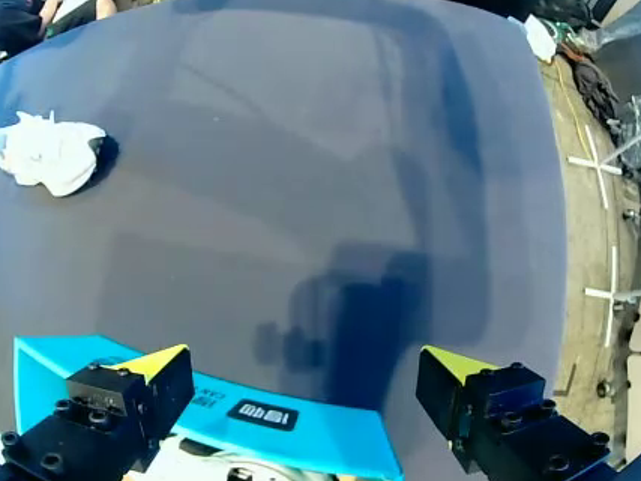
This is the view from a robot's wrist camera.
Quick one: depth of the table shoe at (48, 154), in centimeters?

That's 31.3 cm.

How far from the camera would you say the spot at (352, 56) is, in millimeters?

It's roughly 400 mm from the lens.

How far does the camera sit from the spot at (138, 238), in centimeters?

I'd estimate 35.9 cm.

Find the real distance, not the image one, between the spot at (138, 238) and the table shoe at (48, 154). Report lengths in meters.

Around 0.197 m.

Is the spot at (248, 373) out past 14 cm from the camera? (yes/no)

yes

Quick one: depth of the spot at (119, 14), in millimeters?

Looks like 481 mm.

